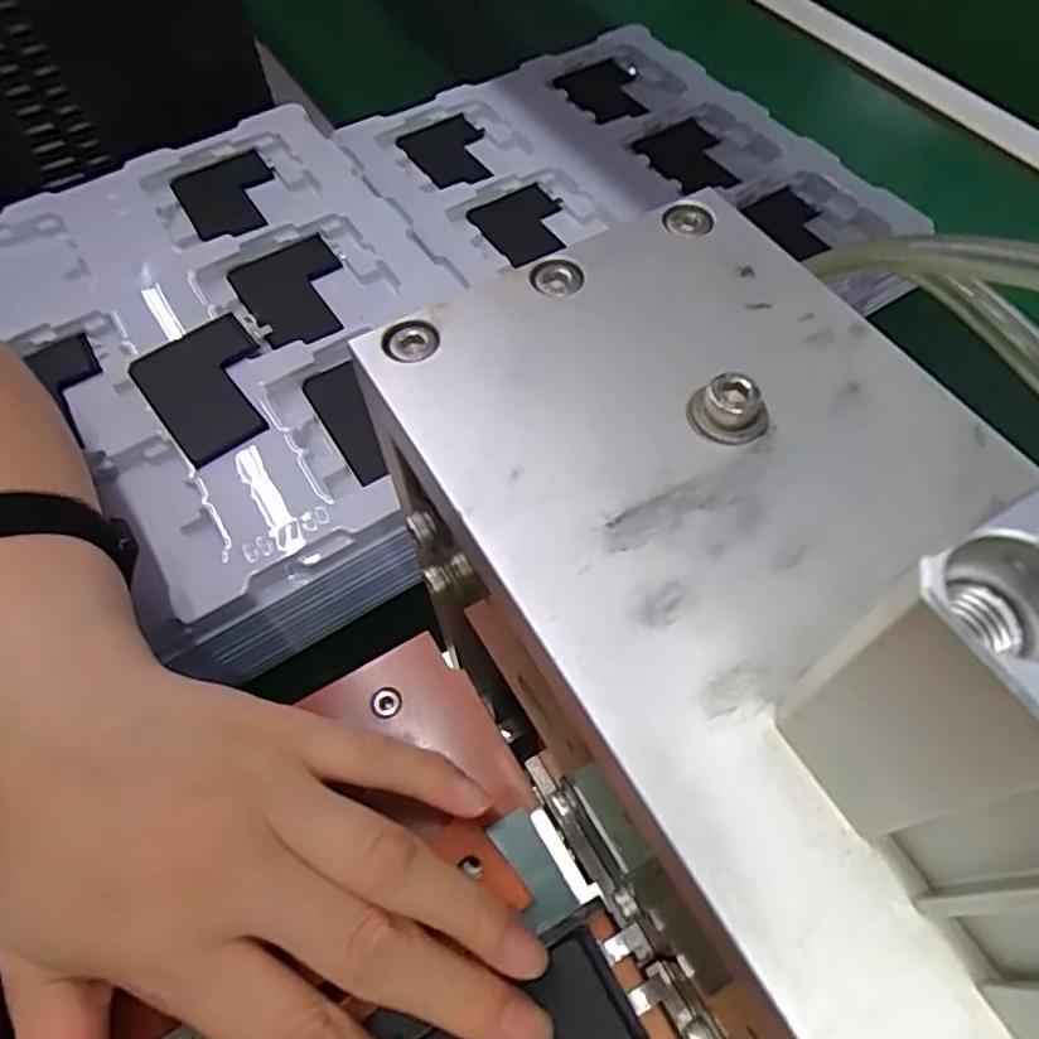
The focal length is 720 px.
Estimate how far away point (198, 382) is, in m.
0.345
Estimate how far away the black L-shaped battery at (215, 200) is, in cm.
43.0
